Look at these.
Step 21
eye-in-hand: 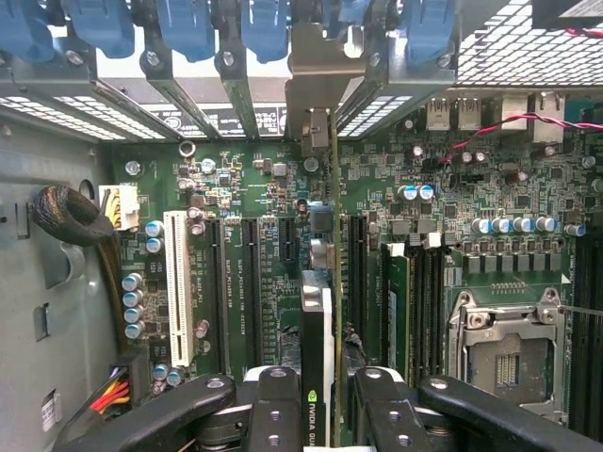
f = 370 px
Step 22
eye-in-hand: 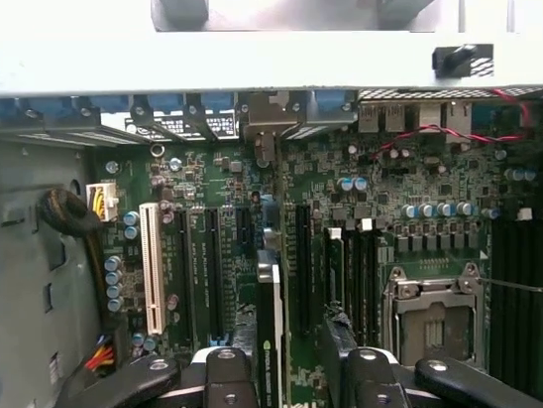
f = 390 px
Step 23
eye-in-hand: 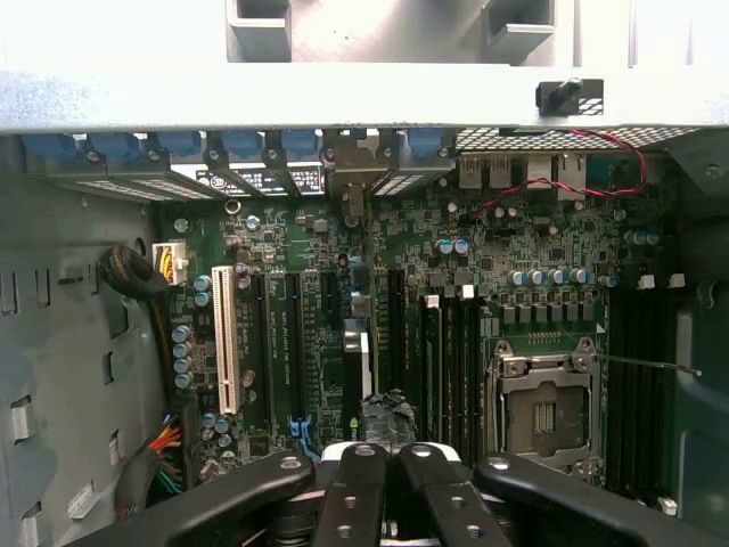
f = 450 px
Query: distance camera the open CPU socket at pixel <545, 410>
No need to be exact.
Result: about 0.29 m
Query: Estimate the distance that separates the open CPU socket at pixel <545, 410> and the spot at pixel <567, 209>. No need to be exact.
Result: about 0.13 m
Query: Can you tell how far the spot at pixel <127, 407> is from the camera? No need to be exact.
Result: about 0.22 m
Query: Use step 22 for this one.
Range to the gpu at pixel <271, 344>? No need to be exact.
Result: about 0.19 m
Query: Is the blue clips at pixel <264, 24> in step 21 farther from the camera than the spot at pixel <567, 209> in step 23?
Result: no
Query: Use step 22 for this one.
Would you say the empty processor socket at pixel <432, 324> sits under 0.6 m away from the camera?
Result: yes
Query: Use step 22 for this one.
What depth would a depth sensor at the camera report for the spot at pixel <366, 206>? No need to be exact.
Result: about 0.27 m
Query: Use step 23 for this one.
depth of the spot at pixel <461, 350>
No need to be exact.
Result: about 0.28 m
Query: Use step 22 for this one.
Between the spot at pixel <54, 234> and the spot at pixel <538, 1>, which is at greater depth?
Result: the spot at pixel <538, 1>
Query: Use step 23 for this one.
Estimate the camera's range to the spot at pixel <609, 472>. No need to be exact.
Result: about 0.30 m
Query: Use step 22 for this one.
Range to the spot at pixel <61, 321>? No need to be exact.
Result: about 0.22 m
